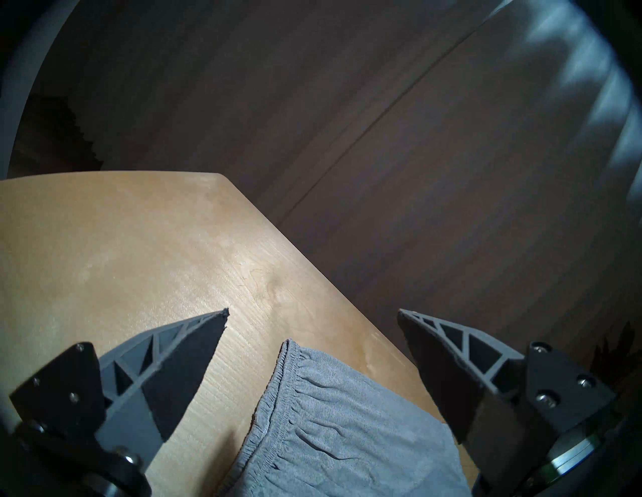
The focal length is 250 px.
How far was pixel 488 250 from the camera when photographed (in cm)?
95.8

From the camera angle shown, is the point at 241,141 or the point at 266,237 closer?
the point at 266,237

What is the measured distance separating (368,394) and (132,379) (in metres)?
0.352

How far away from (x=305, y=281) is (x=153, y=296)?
11.14 inches

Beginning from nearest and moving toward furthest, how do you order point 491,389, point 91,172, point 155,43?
1. point 491,389
2. point 91,172
3. point 155,43

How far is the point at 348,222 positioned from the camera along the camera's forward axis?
1.029 meters

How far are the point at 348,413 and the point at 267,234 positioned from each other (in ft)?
1.096

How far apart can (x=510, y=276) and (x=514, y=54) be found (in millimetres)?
941

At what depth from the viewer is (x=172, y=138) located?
1069 millimetres

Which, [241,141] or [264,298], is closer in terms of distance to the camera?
[264,298]

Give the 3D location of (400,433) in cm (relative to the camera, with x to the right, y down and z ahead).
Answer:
(12.1, 27.0, 31.8)

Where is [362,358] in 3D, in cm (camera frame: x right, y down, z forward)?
(7.7, 19.2, 41.1)

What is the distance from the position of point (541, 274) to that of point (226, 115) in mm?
1553

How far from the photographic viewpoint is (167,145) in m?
1.081

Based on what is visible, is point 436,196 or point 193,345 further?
point 436,196

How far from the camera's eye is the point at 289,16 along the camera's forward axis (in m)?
0.860

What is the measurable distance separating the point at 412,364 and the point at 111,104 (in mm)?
1788

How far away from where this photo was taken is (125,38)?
38.30 inches

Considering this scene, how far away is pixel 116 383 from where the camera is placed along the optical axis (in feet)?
0.193

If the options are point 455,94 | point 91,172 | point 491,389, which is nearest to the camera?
point 491,389

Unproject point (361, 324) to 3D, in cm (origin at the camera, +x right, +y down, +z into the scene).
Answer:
(9.2, 16.1, 50.1)

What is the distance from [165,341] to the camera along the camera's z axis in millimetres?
78

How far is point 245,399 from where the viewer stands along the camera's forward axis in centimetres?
21.1
